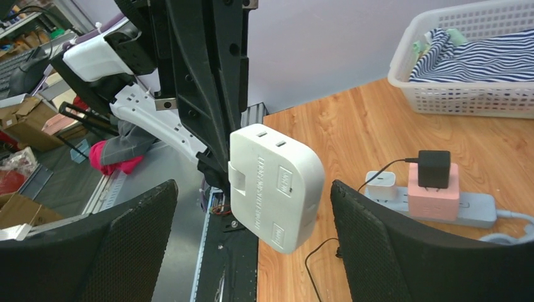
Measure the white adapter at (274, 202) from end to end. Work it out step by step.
Actual size ≈ 6.3 cm
Edge pixels: (272, 247), (278, 132)
Size in pixels = sqrt((278 - 272)^2 + (247 - 132)^2) = 115 px
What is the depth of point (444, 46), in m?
0.586
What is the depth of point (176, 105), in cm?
22.5
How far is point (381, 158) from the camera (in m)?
0.524
